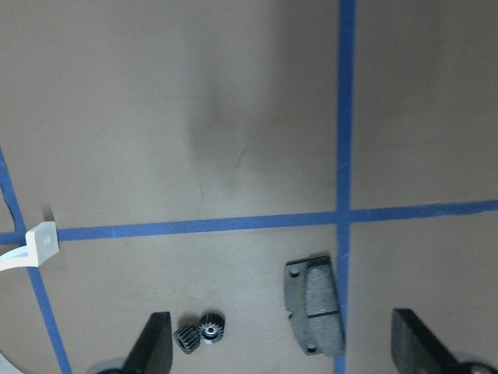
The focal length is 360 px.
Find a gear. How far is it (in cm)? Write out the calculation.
Position in the image: (212, 325)
Edge pixels: (209, 344), (213, 313)
Apparent size = √((213 - 209)² + (344 - 313)²) = 31 px
Actual size ≈ 2.4 cm
Depth = focal length × actual size / apparent size = 360 × 2.4 / 31 = 27.9 cm
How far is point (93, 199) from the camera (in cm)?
26.4
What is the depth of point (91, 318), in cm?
30.2
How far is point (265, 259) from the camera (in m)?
0.278
